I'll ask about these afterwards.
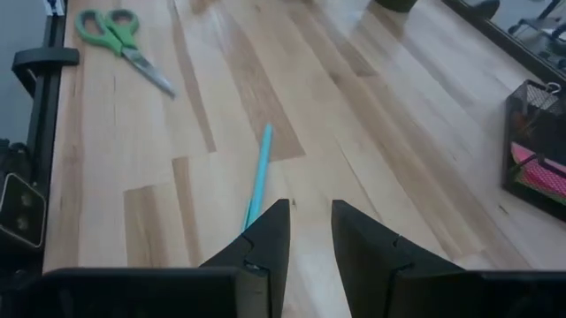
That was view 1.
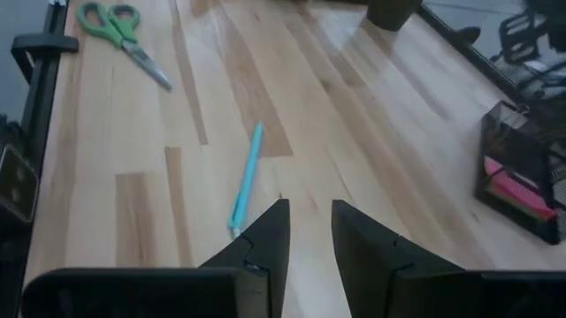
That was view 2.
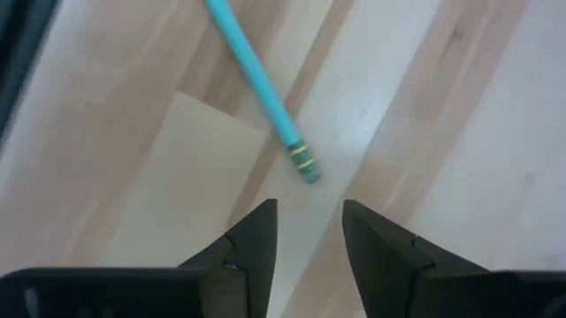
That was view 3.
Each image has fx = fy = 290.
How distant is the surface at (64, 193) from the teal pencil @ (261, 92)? Close to 3.8 inches.
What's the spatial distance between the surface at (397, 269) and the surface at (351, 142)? Close to 3.0 inches.
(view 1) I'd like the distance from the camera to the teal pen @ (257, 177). Maybe 10.9 inches.
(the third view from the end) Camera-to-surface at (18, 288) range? Its depth is about 7.6 inches.
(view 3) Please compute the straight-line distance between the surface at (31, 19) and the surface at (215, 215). Close to 4.2 inches.
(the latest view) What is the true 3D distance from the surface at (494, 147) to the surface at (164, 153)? That's roughly 6.2 inches.
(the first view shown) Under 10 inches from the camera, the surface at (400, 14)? No.
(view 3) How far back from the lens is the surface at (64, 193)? About 4.8 inches.
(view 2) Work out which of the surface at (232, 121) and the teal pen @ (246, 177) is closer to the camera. The teal pen @ (246, 177) is nearer the lens.
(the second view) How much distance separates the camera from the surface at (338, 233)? 3.7 inches from the camera.
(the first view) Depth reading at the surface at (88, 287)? 1.4 inches, roughly.
